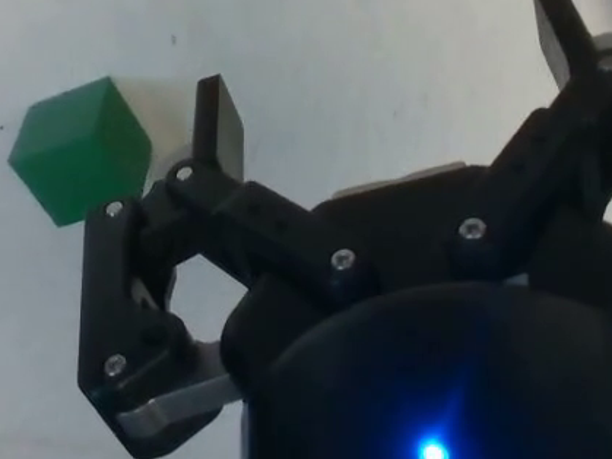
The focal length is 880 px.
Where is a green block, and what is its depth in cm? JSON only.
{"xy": [81, 155], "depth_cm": 43.1}
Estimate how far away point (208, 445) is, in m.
0.663
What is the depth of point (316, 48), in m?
0.447
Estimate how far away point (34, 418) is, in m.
0.651
